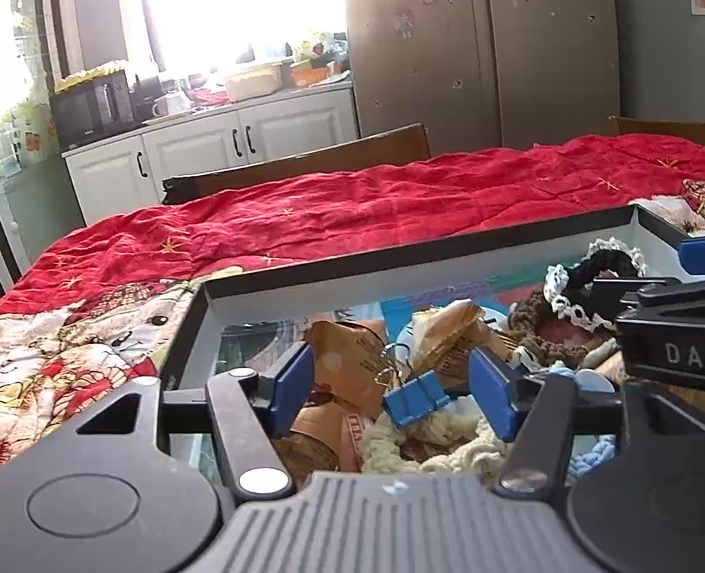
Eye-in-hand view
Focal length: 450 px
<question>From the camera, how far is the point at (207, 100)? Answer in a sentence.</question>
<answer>The point at (207, 100) is at a depth of 1.709 m.</answer>
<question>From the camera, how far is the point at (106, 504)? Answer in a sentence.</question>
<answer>The point at (106, 504) is at a depth of 0.054 m.</answer>
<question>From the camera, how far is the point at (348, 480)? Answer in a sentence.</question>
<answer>The point at (348, 480) is at a depth of 0.064 m.</answer>
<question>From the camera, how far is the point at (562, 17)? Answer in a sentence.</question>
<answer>The point at (562, 17) is at a depth of 1.116 m.</answer>
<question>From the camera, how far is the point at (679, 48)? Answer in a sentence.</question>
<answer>The point at (679, 48) is at a depth of 0.920 m.</answer>
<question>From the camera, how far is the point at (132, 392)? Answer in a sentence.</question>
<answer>The point at (132, 392) is at a depth of 0.091 m.</answer>
